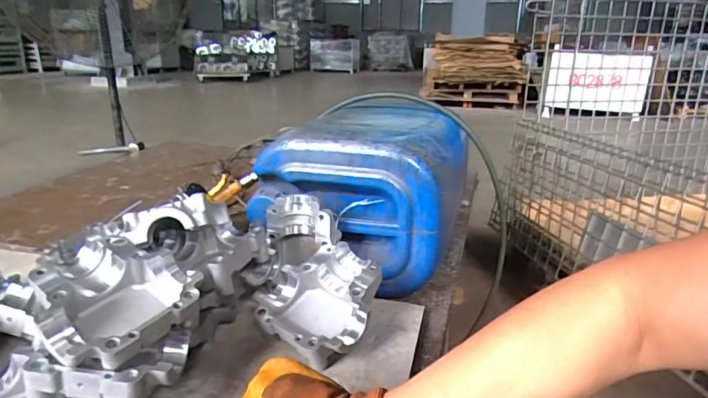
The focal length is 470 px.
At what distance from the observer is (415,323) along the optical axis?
620 millimetres

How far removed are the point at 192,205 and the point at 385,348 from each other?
0.290 metres

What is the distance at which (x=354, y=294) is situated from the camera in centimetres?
55.3

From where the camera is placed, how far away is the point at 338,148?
2.127 feet

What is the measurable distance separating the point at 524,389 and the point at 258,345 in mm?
352

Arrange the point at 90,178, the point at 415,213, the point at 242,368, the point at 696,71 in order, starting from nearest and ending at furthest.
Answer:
the point at 242,368 < the point at 415,213 < the point at 90,178 < the point at 696,71

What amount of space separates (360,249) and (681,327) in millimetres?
470

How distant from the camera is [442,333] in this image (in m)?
0.631

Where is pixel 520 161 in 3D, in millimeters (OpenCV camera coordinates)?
(561, -125, 1597)

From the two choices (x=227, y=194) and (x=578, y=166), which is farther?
(x=578, y=166)

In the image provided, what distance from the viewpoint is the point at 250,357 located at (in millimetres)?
556

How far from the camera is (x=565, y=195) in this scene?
1.358 meters

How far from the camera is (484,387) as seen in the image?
0.320m

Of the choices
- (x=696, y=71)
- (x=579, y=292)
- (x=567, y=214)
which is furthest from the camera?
(x=696, y=71)

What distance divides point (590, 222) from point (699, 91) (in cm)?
96.8

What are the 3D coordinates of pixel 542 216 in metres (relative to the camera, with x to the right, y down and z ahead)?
(0.581, 0.053, 1.463)

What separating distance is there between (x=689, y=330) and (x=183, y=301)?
1.310 ft

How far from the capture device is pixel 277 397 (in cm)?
33.9

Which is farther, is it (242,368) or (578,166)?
(578,166)

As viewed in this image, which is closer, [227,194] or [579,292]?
[579,292]

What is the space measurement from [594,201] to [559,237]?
0.189 m

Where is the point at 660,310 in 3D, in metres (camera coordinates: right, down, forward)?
(0.180, 0.065, 0.278)

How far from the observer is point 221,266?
1.728 feet
